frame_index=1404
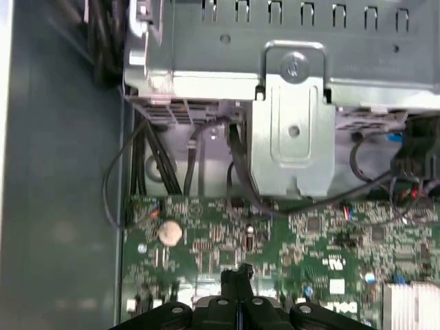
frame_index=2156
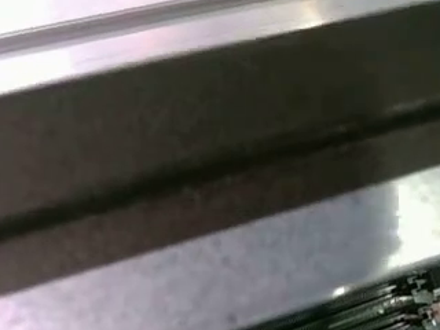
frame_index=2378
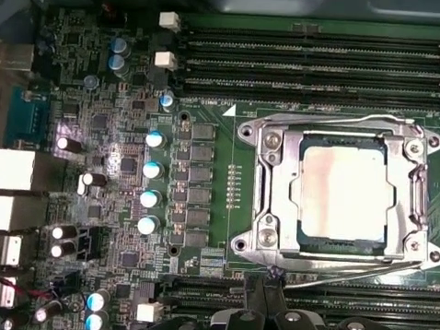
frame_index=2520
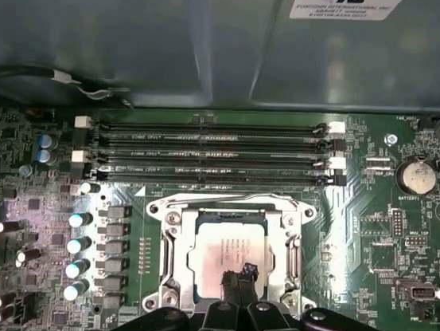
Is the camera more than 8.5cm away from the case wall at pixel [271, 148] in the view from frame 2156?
nope
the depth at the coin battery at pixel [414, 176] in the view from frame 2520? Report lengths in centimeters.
19.1cm
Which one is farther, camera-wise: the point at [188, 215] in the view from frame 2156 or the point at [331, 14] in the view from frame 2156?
the point at [331, 14] in the view from frame 2156
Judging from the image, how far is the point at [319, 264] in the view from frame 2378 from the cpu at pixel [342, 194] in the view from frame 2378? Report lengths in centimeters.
3.6cm
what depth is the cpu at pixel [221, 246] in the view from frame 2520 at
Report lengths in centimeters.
18.5cm
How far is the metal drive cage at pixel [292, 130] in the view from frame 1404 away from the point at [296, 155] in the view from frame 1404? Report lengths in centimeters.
1.4cm
